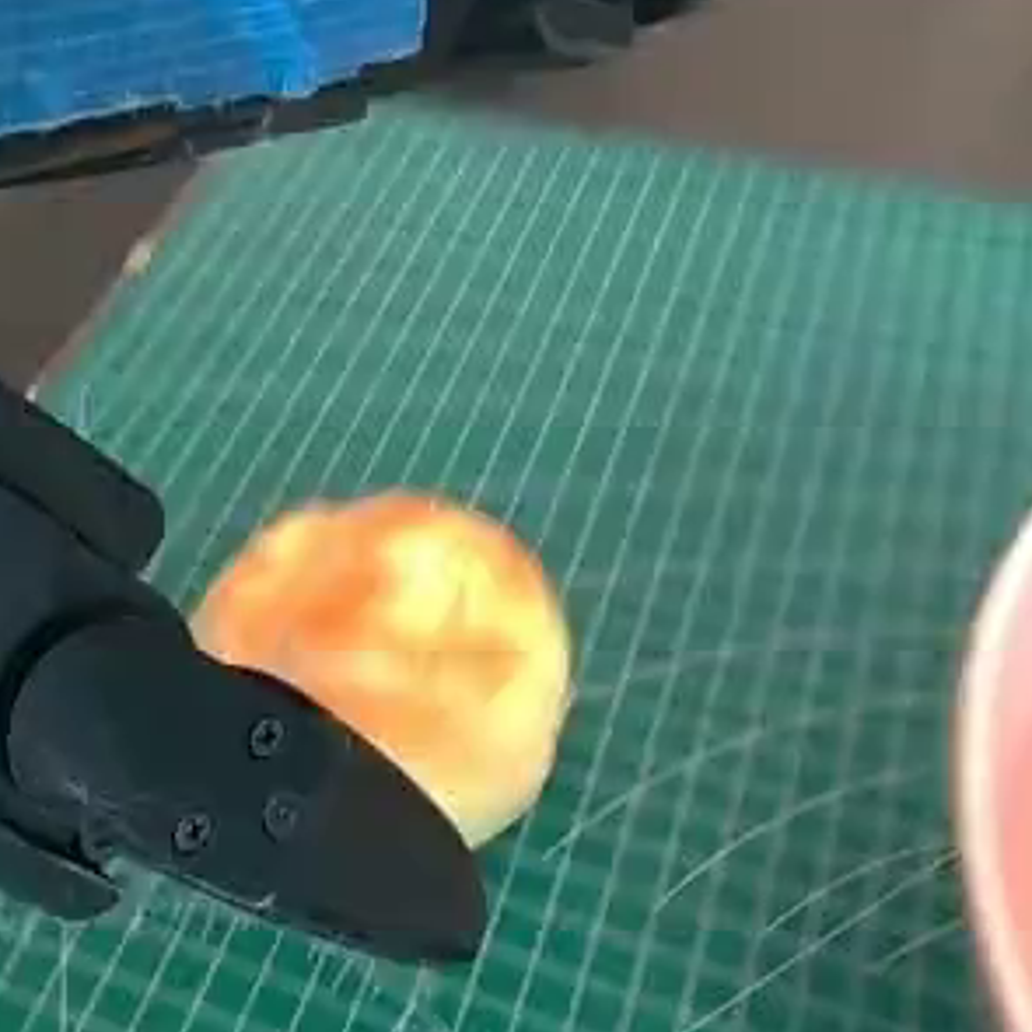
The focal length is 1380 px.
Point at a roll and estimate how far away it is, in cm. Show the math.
Pixel: (400, 638)
Endpoints: (268, 522), (557, 737)
Apparent size = √((557 - 268)² + (737 - 522)²) = 360 px
Actual size ≈ 7.4 cm
Distance = focal length · actual size / apparent size = 1380 · 7.4 / 360 = 28.4 cm
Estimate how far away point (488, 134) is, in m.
0.446
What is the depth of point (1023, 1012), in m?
0.158
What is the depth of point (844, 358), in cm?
36.4
